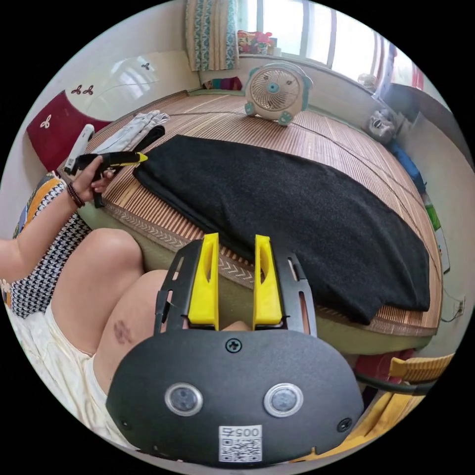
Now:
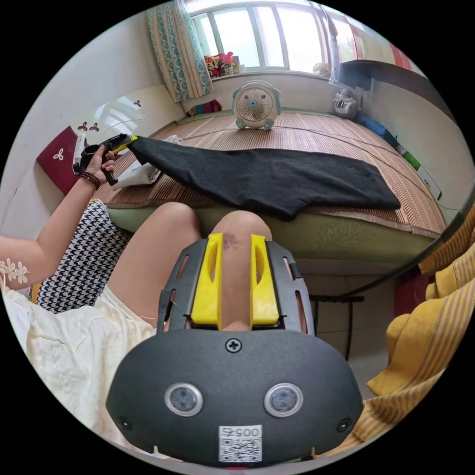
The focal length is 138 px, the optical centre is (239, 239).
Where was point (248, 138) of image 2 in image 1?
[252, 129]
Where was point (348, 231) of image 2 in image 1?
[331, 332]
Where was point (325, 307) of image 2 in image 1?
hidden
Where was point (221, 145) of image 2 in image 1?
[214, 130]
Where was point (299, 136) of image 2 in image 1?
[321, 147]
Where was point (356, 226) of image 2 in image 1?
[345, 329]
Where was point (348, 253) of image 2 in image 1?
hidden
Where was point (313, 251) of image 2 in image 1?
hidden
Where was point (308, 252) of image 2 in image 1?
hidden
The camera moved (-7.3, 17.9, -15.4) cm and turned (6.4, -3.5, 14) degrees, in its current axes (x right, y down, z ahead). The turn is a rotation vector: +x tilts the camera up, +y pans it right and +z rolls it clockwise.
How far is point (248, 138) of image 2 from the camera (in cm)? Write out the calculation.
Same point in image 1: (252, 129)
Lens distortion: too large to triangulate
Estimated depth ≈ 66.6 cm
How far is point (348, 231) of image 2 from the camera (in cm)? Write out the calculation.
Same point in image 1: (331, 332)
Lens distortion: too large to triangulate
Estimated depth ≈ 32.7 cm
